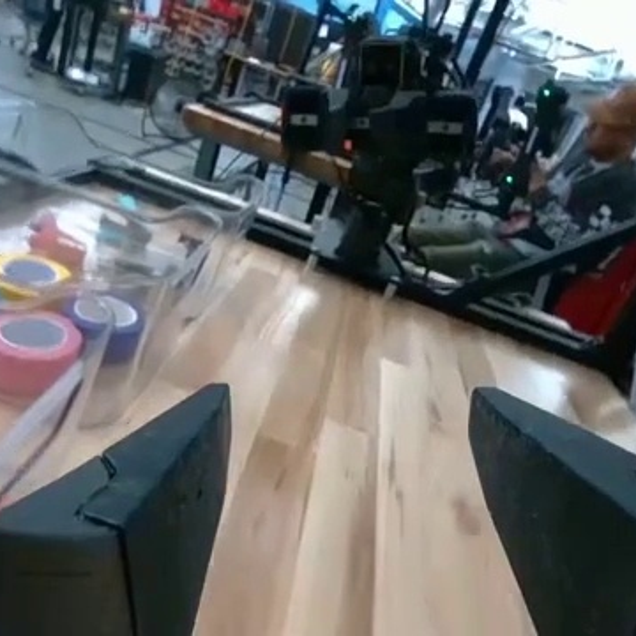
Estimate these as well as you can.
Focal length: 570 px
- Depth of the tape rolls located at (0,322) from the viewer? No need to be exact.
- 362mm
- to reach the tape rolls located at (0,322) do the jaws go right? (Y/N)
- N
